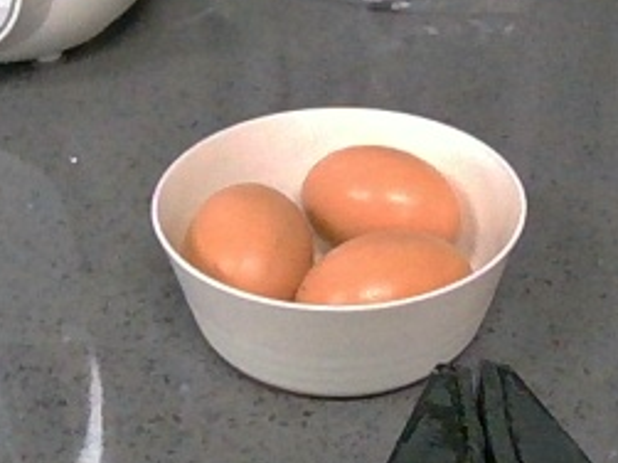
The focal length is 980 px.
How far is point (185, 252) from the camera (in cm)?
31.1
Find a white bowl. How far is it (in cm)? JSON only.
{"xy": [326, 350], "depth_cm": 27.9}
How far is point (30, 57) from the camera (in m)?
0.496
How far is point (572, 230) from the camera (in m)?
0.384
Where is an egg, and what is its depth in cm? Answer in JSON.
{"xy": [385, 264], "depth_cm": 28.8}
